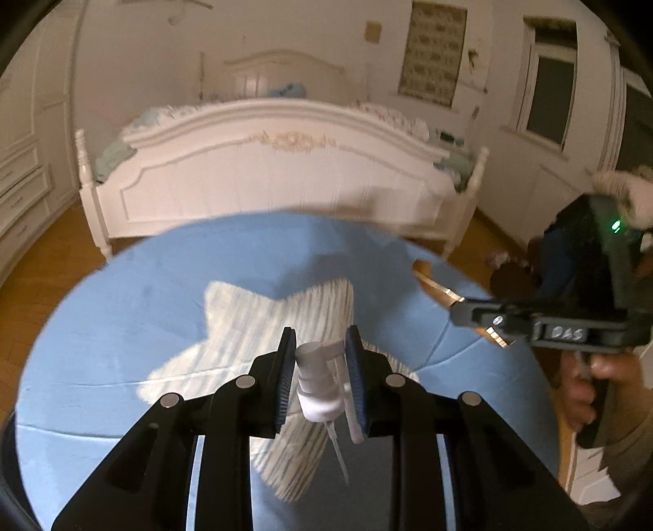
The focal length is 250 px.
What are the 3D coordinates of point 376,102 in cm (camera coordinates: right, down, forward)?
(68.4, -206.3, 248.7)

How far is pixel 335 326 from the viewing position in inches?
9.14

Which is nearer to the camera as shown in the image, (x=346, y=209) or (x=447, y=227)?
(x=346, y=209)

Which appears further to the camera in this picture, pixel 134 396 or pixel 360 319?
pixel 360 319

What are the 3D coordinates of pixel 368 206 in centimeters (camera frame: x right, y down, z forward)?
(22.5, -30.2, 111.3)

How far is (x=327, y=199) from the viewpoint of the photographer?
1.057 m

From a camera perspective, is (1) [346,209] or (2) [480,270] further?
(2) [480,270]

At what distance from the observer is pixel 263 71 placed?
207.0 cm

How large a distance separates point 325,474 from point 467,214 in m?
1.422

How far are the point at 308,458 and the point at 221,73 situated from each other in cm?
316.1

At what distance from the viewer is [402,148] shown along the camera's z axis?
0.934 metres

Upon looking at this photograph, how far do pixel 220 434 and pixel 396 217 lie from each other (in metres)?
1.234

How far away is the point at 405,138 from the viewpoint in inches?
34.59

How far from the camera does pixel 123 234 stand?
36.47 inches

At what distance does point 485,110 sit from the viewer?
172.3 centimetres

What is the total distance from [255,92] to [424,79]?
1.934 m

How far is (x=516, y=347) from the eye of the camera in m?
0.224

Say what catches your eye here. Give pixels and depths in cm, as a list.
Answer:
- bed [285, 175]: 94.3 cm
- pale striped star [261, 326]: 21.8 cm
- white pump [316, 384]: 11.2 cm
